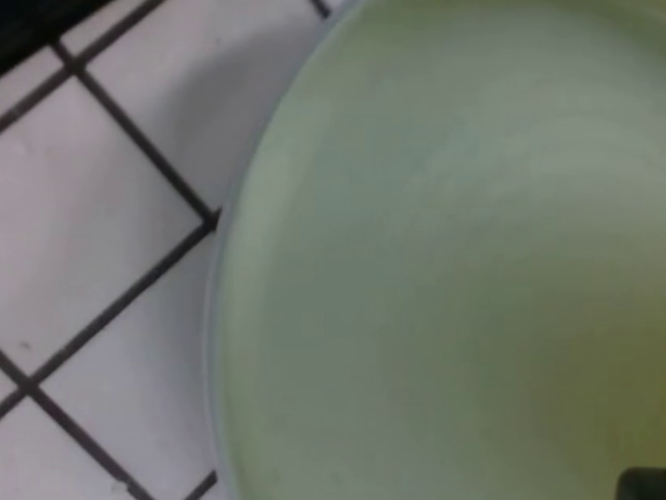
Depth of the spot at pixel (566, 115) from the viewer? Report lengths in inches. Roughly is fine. 9 in.
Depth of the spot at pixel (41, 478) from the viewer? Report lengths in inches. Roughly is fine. 8 in.
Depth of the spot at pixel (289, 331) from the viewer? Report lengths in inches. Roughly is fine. 8 in.
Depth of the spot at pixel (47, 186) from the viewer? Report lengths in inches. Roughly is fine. 8 in.
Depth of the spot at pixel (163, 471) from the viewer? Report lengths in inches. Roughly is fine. 8 in.
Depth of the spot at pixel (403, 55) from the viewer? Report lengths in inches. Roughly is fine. 8 in.
